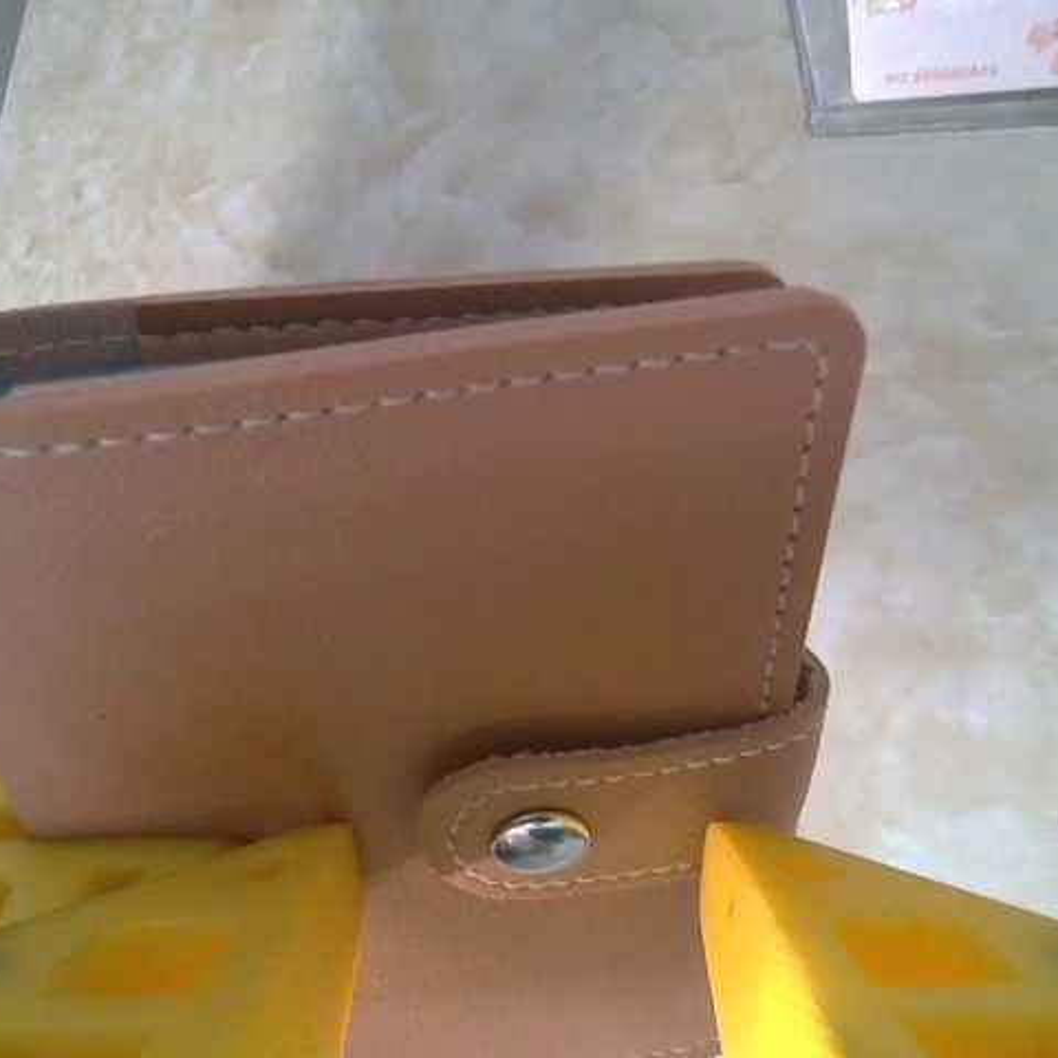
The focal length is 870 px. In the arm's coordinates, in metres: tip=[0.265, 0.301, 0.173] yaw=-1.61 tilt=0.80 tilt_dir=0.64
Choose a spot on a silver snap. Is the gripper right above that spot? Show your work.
Silver snap: at (541, 843)
Going straight down, the gripper lands at: (535, 865)
Offset right in the image ≈ 0.005 m
Offset up in the image ≈ 0.004 m
Image right, in the arm's axes = (cos(yaw), sin(yaw)) = (cos(-1.61), sin(-1.61)) = (-0.039, -0.999)
Image up, in the arm's axes = (-sin(yaw), cos(yaw)) = (0.999, -0.039)
Move = offset right × image right + offset up × image up = 0.005 × (-0.039, -0.999) + 0.004 × (0.999, -0.039) = (0.004, -0.005) m
Target = tip + move = (0.265, 0.301) + (0.004, -0.005) = (0.269, 0.296) m
Length of the move = √(0.004² + (-0.005)²) = 0.006 m
Lined up (within 0.02 m)? 0.006 < 0.02, so yes
